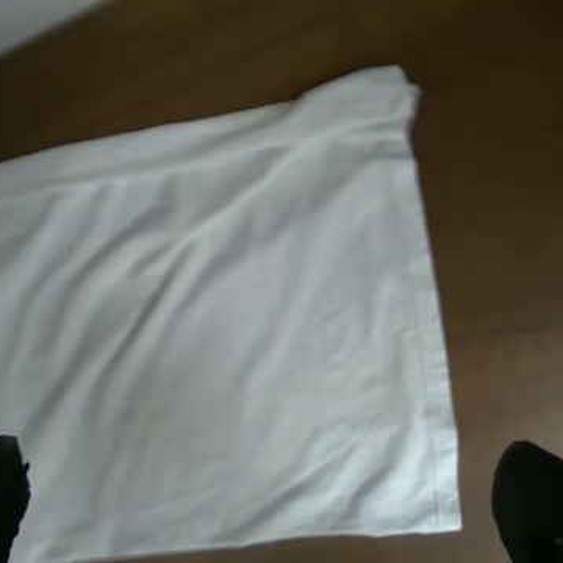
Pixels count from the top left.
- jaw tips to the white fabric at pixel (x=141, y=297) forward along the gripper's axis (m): 0.35
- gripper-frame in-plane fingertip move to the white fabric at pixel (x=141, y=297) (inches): 4 to the left, 6 down
